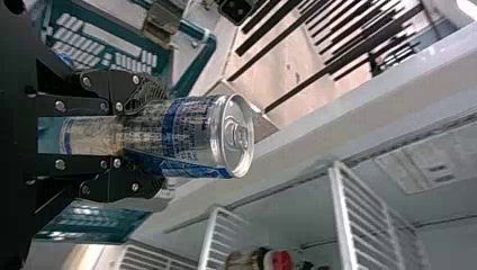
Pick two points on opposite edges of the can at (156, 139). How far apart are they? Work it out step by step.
Physical span ≈ 4.9 cm
Endpoints: (155, 100), (158, 173)
Span in the image = √((158 − 155)² + (173 − 100)²) = 73 px
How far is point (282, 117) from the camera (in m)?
1.470
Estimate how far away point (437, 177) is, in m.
0.384
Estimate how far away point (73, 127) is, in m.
0.181
